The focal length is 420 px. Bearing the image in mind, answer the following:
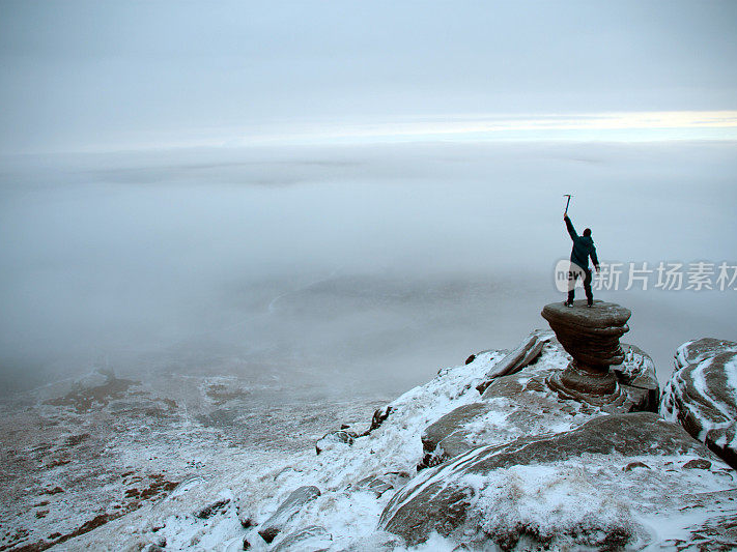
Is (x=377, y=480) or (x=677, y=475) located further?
(x=377, y=480)

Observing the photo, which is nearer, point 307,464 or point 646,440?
point 646,440

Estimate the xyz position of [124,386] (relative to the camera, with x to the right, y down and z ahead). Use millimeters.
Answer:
(-31166, 14260, 54323)

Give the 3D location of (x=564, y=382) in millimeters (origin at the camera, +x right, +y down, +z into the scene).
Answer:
(7084, 3877, 15281)

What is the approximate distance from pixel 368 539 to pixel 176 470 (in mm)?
26104

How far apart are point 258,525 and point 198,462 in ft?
65.9

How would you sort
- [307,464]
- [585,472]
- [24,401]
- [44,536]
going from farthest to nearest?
1. [24,401]
2. [44,536]
3. [307,464]
4. [585,472]

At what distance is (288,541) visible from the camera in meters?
10.0

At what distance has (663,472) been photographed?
9.06m

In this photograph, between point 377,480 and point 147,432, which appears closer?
point 377,480

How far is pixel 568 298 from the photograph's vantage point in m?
15.0

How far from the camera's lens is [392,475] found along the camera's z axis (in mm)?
13372

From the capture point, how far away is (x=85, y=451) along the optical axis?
116 ft

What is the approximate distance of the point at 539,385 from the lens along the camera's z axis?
15970 mm

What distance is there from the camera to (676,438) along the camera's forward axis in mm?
10232

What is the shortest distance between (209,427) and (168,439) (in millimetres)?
4131

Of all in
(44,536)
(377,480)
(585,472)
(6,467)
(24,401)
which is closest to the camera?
(585,472)

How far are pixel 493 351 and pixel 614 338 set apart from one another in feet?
31.3

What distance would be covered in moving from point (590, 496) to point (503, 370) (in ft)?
35.3

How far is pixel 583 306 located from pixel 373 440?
985 cm

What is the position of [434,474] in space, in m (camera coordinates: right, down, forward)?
(1.59, 4.78, 10.13)

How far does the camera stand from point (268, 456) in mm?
28340

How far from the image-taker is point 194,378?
57168mm
